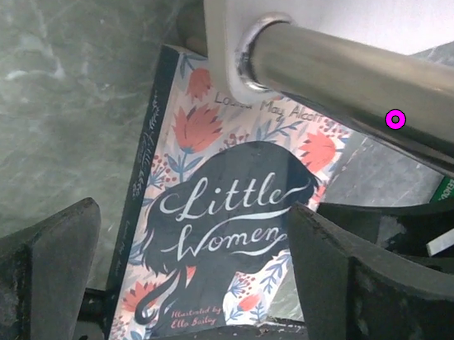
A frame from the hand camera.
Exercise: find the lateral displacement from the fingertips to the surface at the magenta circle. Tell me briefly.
Close to 2.1 inches right.
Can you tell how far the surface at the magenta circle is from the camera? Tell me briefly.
3.5 inches from the camera.
